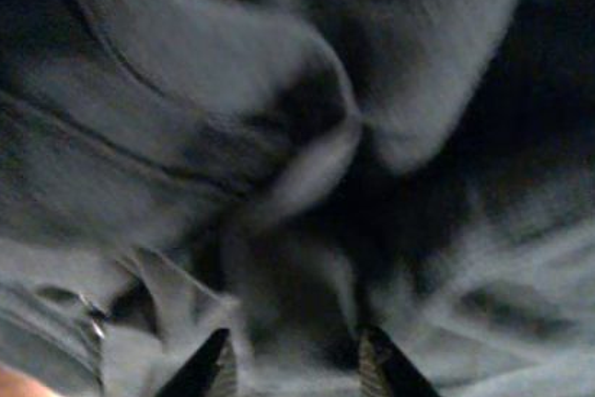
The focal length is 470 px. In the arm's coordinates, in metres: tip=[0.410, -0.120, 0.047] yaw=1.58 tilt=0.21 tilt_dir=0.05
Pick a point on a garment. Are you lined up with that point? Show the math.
Garment: at (290, 134)
Spot straight below the gripper: (298, 239)
Error right in the picture ≈ -0.003 m
Error up in the picture ≈ 0.028 m
Picture right, in the arm's axes = (cos(yaw), sin(yaw)) = (cos(1.58), sin(1.58)) = (-0.009, 1.000)
Picture up, in the arm's axes = (-sin(yaw), cos(yaw)) = (-1.000, -0.009)
Move = error right · picture right + error up · picture up = -0.003 · (-0.009, 1.000) + 0.028 · (-1.000, -0.009) = (-0.028, -0.003) m
Goal = tip + move = (0.410, -0.120) + (-0.028, -0.003) = (0.382, -0.123) m
Length of the move = √((-0.028)² + (-0.003)²) = 0.028 m
Lined up (within 0.02 m)? 0.028 ≥ 0.02, so no
